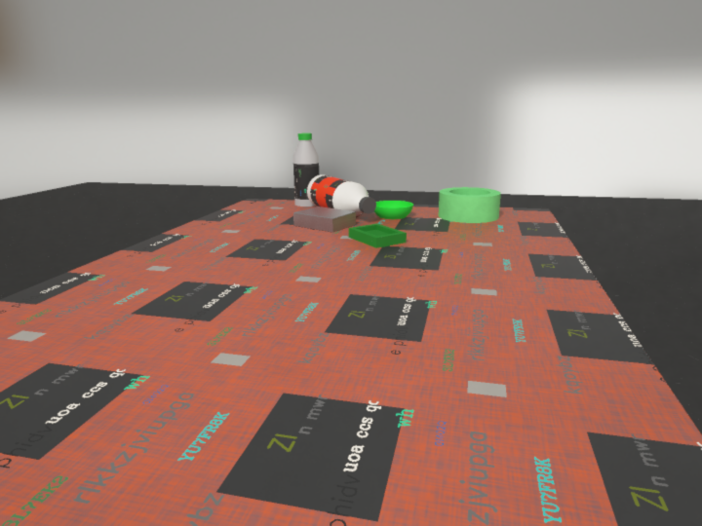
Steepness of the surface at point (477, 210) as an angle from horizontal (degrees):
90°
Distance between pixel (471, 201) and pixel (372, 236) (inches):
9.5 inches
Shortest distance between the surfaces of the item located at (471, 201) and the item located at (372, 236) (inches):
6.4 inches
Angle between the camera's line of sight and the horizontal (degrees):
17°
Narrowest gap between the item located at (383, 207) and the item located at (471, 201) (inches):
2.0 inches
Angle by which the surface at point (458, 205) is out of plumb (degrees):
0°
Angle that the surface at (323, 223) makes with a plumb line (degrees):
0°
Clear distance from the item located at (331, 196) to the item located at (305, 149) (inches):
0.7 inches
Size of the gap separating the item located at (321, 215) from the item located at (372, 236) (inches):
1.7 inches
